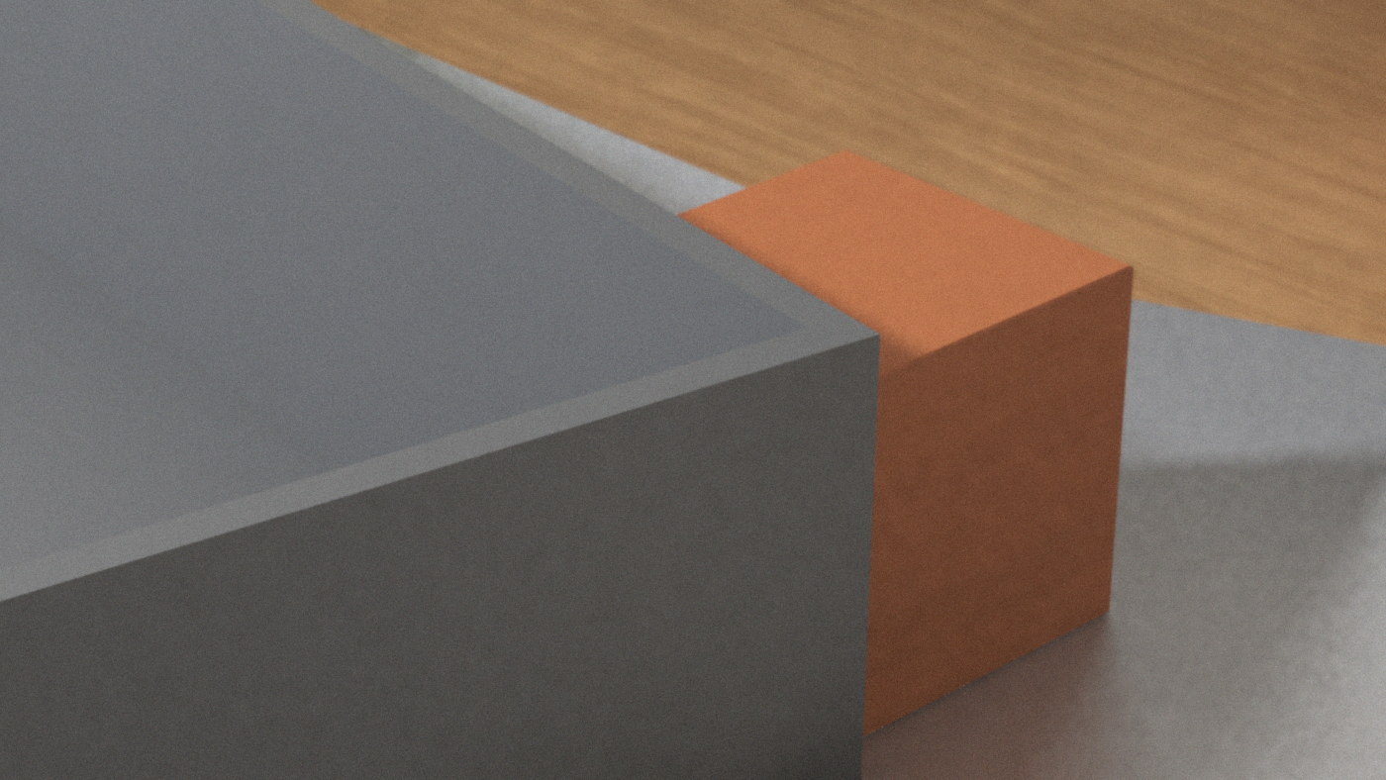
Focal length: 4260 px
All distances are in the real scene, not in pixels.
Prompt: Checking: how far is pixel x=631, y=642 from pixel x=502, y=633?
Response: approximately 2.2 centimetres

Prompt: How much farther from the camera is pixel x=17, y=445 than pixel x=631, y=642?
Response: approximately 12.9 centimetres

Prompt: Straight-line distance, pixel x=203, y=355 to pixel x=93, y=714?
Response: approximately 20.9 centimetres

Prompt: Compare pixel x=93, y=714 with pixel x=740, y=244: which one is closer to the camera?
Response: pixel x=93, y=714

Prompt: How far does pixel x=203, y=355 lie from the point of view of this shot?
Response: approximately 71.0 centimetres

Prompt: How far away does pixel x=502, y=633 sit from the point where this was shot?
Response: approximately 54.0 centimetres

